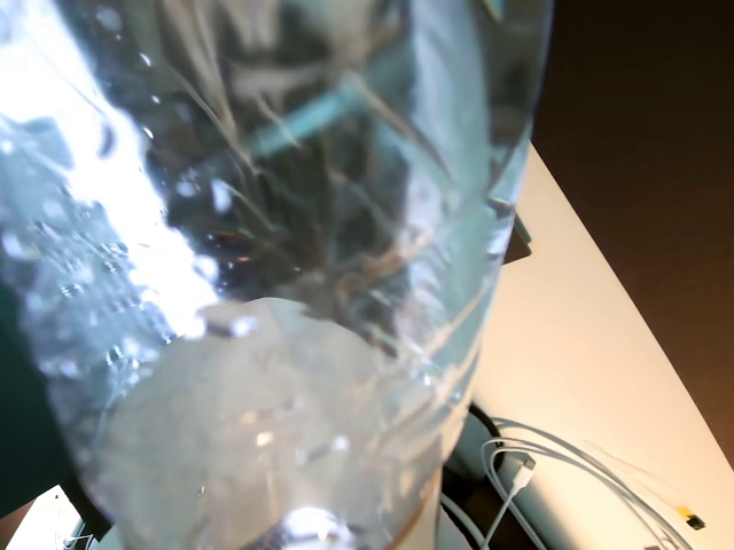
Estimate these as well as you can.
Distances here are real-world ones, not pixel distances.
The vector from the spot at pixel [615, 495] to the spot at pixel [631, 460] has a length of 1.7 inches.
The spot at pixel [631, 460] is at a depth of 10.4 inches.
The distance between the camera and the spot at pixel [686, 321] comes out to 7.6 inches.
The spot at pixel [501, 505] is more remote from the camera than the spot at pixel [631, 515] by 4.2 inches.
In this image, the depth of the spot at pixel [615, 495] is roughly 11.5 inches.
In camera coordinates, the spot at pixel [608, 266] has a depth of 8.3 inches.
